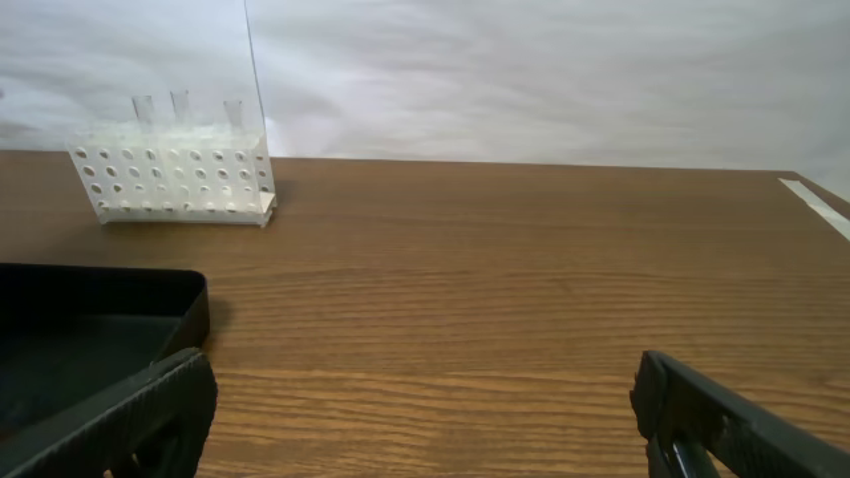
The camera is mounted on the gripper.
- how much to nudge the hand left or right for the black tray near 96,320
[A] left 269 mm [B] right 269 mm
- [A]
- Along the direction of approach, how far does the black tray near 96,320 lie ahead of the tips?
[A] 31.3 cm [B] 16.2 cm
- [B]
